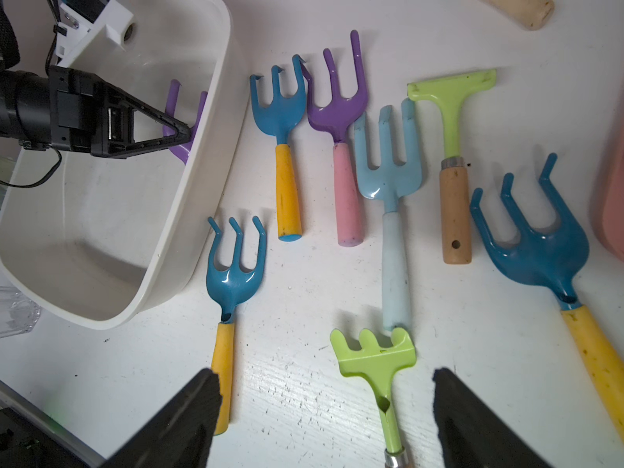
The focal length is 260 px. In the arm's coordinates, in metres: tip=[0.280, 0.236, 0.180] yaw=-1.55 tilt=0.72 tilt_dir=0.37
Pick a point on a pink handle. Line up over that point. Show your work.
Pink handle: at (345, 187)
Where the gripper would land: (369, 329)
Offset right in the picture ≈ -0.019 m
Offset up in the picture ≈ 0.127 m
Picture right, in the arm's axes = (cos(yaw), sin(yaw)) = (cos(-1.55), sin(-1.55)) = (0.021, -1.000)
Picture up, in the arm's axes = (-sin(yaw), cos(yaw)) = (1.000, 0.021)
Move = offset right × picture right + offset up × picture up = -0.019 × (0.021, -1.000) + 0.127 × (1.000, 0.021) = (0.127, 0.022) m
New position = tip + move = (0.280, 0.236) + (0.127, 0.022) = (0.407, 0.258) m
Distance to move = √(0.127² + 0.022²) = 0.129 m
Lined up before the move (within 0.02 m)? 0.129 ≥ 0.02, so no
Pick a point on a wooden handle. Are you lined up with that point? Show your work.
Wooden handle: at (454, 179)
Where the gripper would land: (369, 329)
Offset right in the picture ≈ 0.080 m
Offset up in the picture ≈ 0.121 m
Picture right, in the arm's axes = (cos(yaw), sin(yaw)) = (cos(-1.55), sin(-1.55)) = (0.021, -1.000)
Picture up, in the arm's axes = (-sin(yaw), cos(yaw)) = (1.000, 0.021)
Move = offset right × picture right + offset up × picture up = 0.080 × (0.021, -1.000) + 0.121 × (1.000, 0.021) = (0.123, -0.077) m
New position = tip + move = (0.280, 0.236) + (0.123, -0.077) = (0.403, 0.159) m
Distance to move = √(0.123² + (-0.077)²) = 0.145 m
Lined up (within 0.02 m)? 0.145 ≥ 0.02, so no
